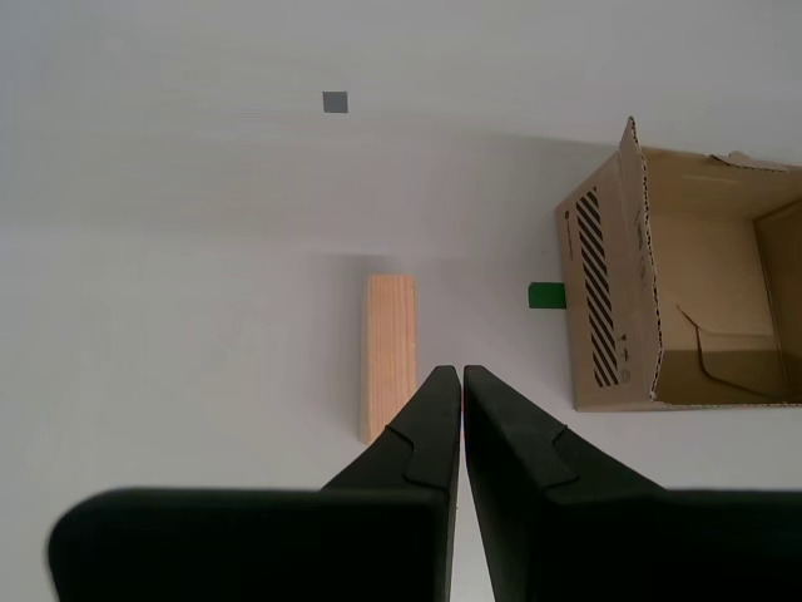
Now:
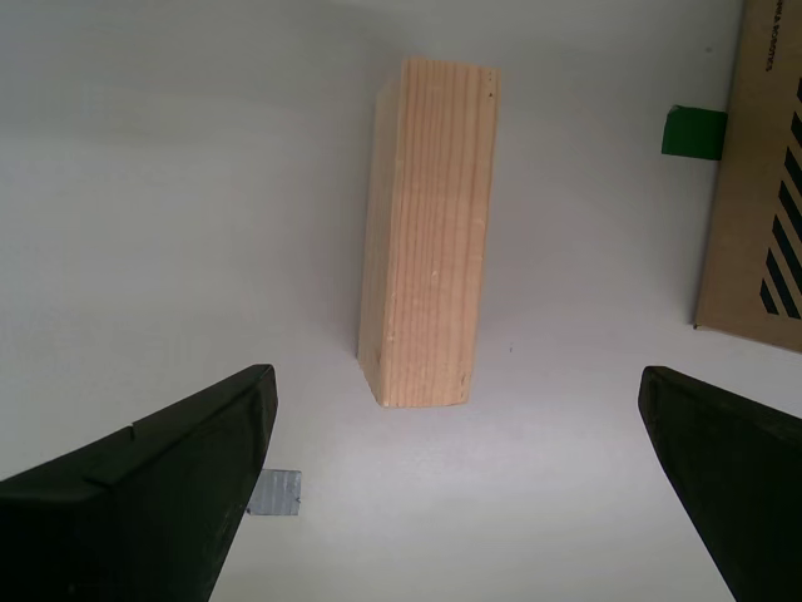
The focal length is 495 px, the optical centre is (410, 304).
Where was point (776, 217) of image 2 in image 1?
[591, 334]
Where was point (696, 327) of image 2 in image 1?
[577, 410]
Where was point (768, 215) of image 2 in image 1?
[588, 333]
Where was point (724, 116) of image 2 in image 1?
[562, 284]
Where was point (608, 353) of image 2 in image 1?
hidden
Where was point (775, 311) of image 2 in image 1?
[602, 385]
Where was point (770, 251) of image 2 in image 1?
[593, 353]
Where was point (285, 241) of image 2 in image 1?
[316, 372]
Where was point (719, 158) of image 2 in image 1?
[566, 307]
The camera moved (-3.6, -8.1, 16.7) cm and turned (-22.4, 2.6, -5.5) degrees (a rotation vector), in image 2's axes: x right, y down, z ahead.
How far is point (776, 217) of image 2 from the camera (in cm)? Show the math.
Same point in image 1: (591, 334)
Lens distortion: small
With the camera's turn undone = (591, 334) rotated by (22.4, -2.6, 5.5) degrees = (579, 153)
Disparity in x = 579 - 776 = -197 px
Pixels from centre = 579 - 410 = 169 px
Depth = (focal length × move right - pixels from centre × move ahead) / disparity = (495 × (-3.6) - 169 × 16.7) / (-197) = (-1782 - 2822.3) / (-197) = -4604.3 / (-197) = 23.4 cm
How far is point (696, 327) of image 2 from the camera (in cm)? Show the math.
Same point in image 1: (577, 410)
Lens distortion: small
With the camera's turn undone = (577, 410) rotated by (22.4, -2.6, 5.5) degrees = (549, 228)
Disparity in x = 549 - 696 = -147 px
Pixels from centre = 549 - 410 = 139 px
Depth = (focal length × move right - pixels from centre × move ahead) / disparity = (495 × (-3.6) - 139 × 16.7) / (-147) = (-1782 - 2321.3) / (-147) = -4103.3 / (-147) = 27.9 cm
